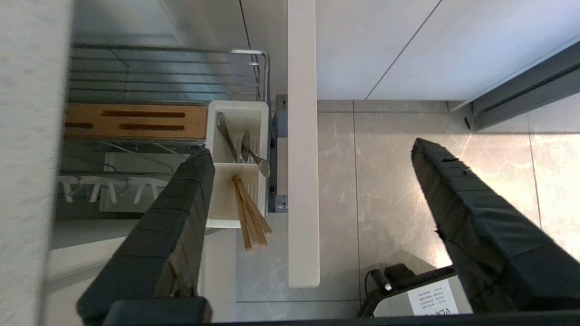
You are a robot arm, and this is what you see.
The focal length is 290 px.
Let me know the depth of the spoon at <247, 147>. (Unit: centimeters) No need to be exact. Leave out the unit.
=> 44
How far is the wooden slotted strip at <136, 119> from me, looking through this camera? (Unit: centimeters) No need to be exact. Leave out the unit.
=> 40
